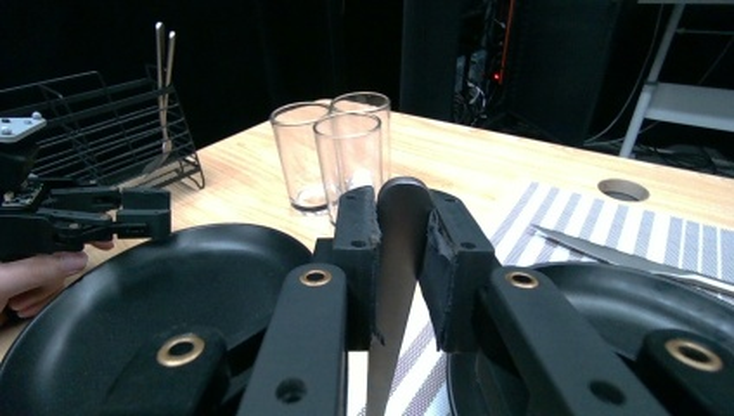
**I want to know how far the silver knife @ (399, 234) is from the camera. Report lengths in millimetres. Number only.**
106

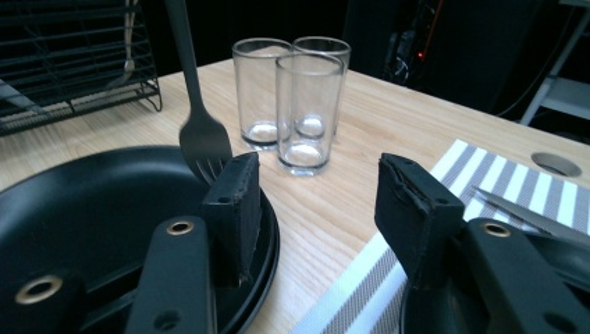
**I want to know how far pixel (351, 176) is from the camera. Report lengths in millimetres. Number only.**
319

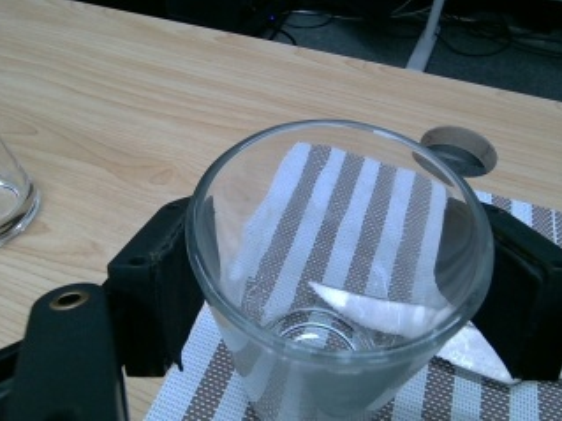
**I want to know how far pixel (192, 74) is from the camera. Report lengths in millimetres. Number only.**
309

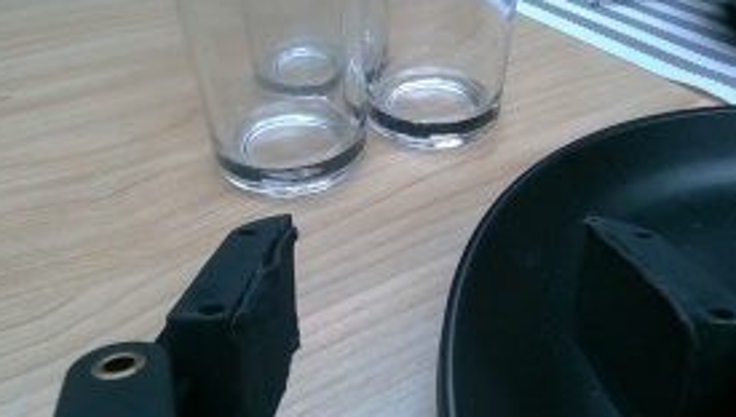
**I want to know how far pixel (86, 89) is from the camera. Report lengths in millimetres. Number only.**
280

